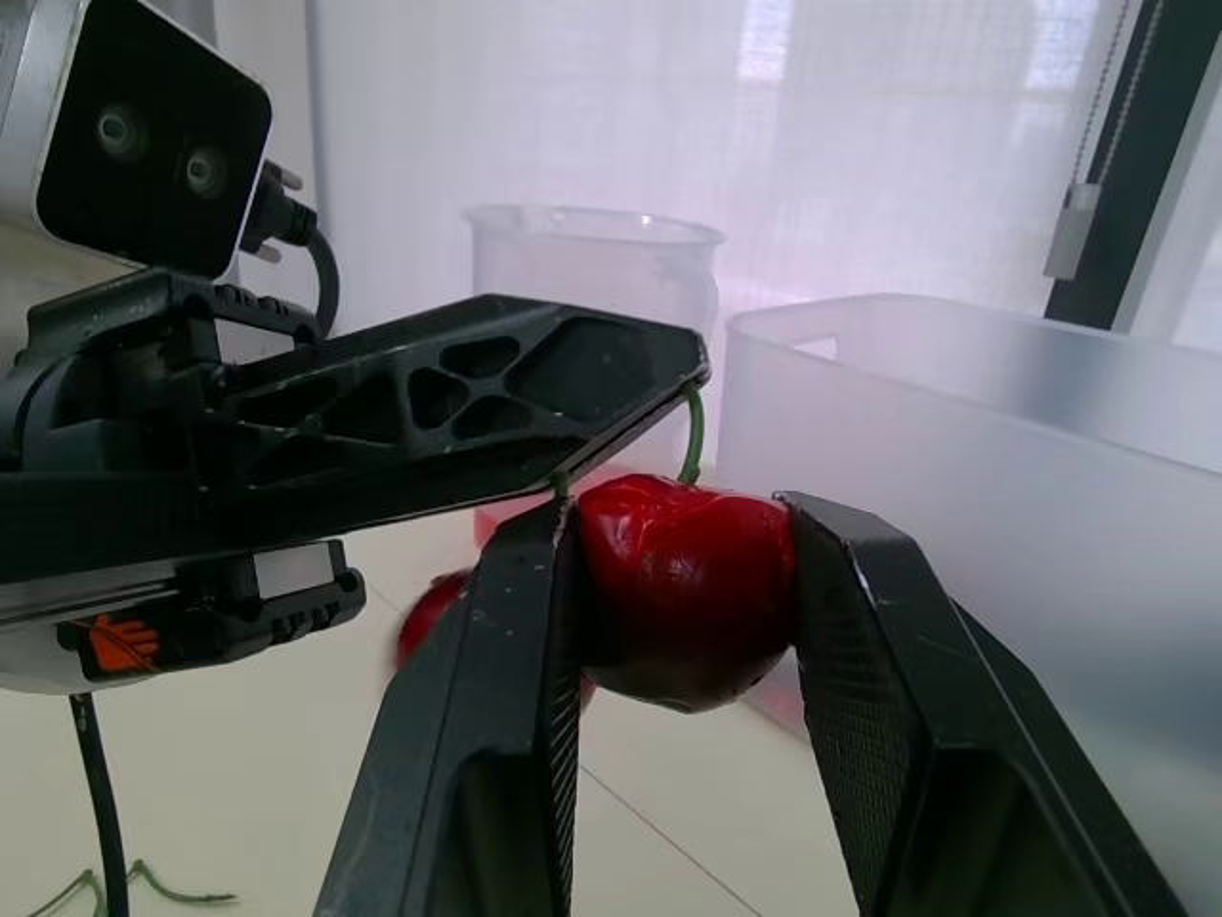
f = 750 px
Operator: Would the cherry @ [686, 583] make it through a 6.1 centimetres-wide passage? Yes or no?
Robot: yes
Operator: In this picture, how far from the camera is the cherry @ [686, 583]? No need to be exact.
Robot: 8 centimetres.
